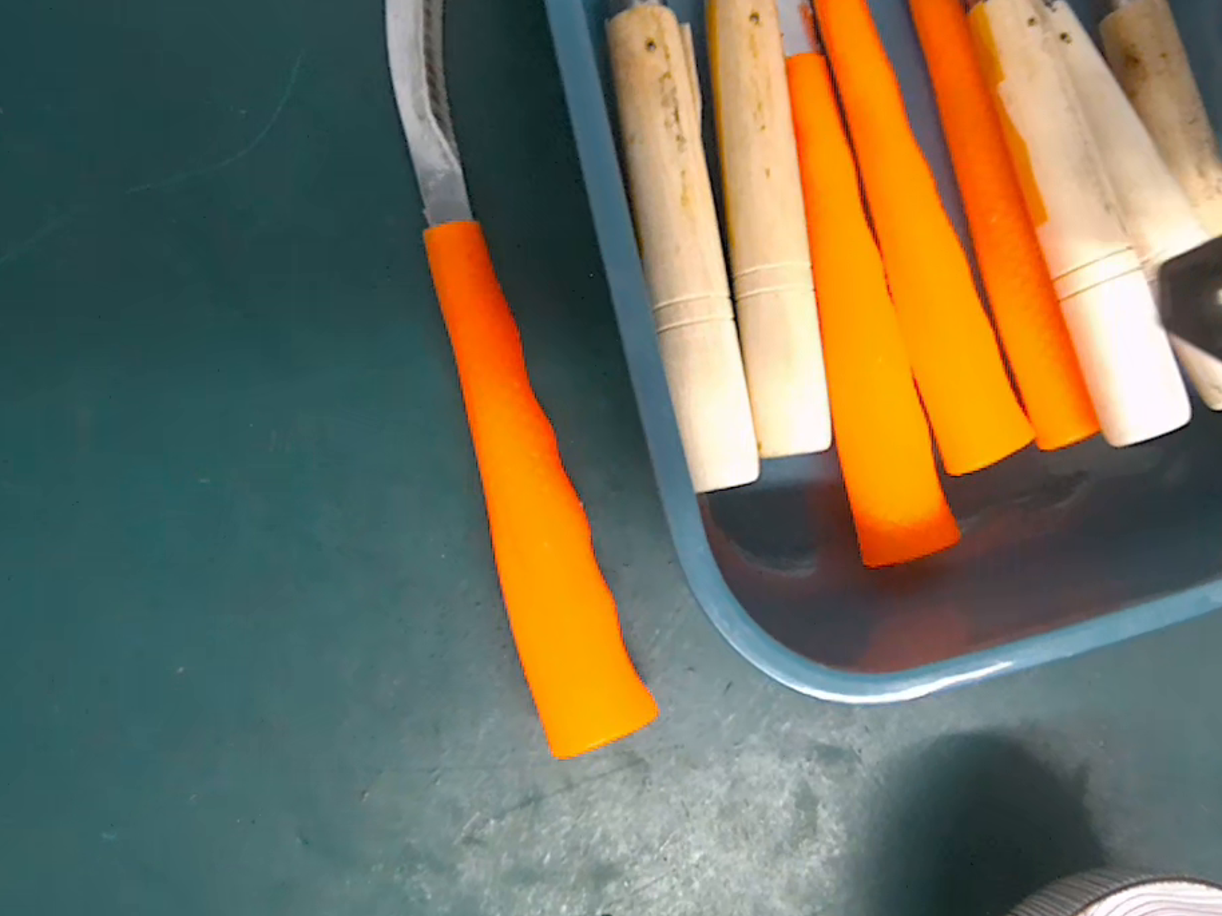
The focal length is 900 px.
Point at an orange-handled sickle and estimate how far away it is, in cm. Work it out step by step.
Position in the image: (590, 697)
Edges: (425, 242), (608, 742)
Span in pixels = sqrt((608 - 425)^2 + (742 - 242)^2) = 532 px
Actual span ≈ 14.1 cm
Distance = focal length * actual span / span in pixels = 900 * 14.1 / 532 = 23.9 cm
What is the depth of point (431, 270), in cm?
25.5
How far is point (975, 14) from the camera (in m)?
0.270
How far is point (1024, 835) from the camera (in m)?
0.304
